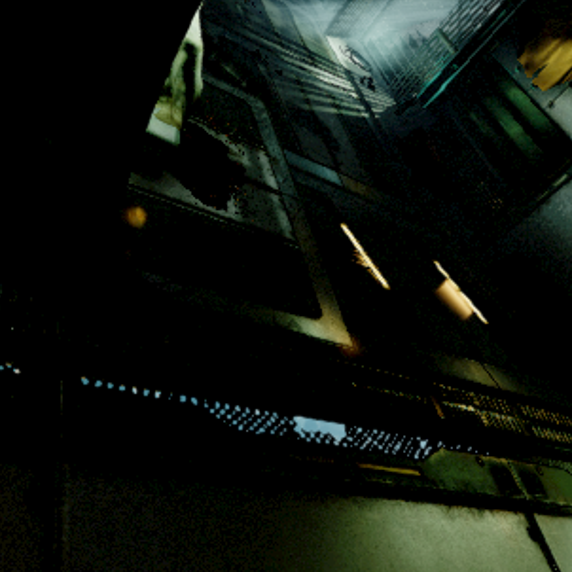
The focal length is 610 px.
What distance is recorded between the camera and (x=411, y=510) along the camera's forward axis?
397 centimetres

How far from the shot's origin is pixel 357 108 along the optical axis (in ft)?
36.5

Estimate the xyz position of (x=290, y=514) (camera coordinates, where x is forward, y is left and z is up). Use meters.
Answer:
(3.34, 0.00, -1.24)

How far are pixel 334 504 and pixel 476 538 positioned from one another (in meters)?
1.20

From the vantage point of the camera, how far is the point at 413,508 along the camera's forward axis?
13.1 feet

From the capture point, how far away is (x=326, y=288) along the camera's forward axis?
5.10 meters

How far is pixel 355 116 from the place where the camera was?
10.8 meters

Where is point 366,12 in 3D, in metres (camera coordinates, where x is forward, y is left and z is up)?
(13.73, -1.72, 6.16)

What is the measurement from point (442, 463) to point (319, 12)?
12645mm

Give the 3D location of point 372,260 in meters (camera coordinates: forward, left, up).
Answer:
(6.65, -0.88, 0.28)

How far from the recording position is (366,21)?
14.1 meters

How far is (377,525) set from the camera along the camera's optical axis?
12.1 feet

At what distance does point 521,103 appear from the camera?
10.4m

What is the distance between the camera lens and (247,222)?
500 cm
